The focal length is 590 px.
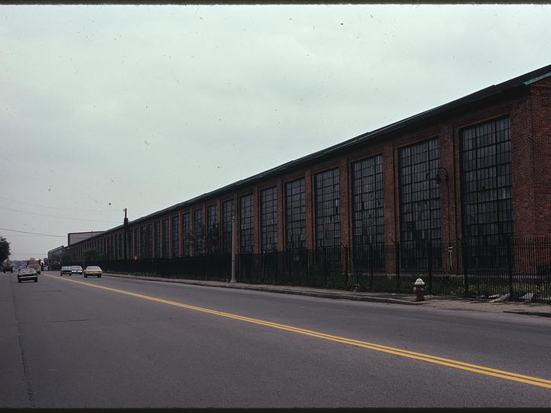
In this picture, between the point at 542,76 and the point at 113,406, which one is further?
the point at 542,76

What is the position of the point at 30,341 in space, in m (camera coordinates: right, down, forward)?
(-5.00, 2.76, 12.04)

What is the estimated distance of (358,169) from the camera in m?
41.1

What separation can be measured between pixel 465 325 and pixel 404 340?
3594 millimetres

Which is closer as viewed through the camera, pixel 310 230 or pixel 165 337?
pixel 165 337

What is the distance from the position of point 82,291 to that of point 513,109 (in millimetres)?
24050

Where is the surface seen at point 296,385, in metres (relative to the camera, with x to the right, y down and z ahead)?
(0.25, 2.16, 7.05)

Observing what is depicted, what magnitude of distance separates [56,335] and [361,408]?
354 inches

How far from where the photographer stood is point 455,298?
23687 millimetres

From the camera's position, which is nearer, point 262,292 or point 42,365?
point 42,365

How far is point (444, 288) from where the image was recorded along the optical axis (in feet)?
85.4

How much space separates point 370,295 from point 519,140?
10.1 meters

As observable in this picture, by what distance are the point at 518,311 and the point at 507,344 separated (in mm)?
8135

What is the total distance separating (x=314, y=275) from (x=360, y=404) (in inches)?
1199

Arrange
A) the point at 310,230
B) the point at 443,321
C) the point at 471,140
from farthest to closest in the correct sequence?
the point at 310,230 > the point at 471,140 > the point at 443,321

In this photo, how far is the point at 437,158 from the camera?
33124mm

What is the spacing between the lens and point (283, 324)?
14.2 metres

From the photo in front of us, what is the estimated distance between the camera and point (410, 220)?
35019mm

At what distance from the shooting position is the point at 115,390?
23.2ft

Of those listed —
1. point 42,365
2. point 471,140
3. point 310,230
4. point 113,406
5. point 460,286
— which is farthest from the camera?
point 310,230

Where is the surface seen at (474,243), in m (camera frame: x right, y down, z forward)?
(10.21, 1.89, 29.97)

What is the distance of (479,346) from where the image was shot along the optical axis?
10220 mm

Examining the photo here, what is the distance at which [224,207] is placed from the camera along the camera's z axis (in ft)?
215
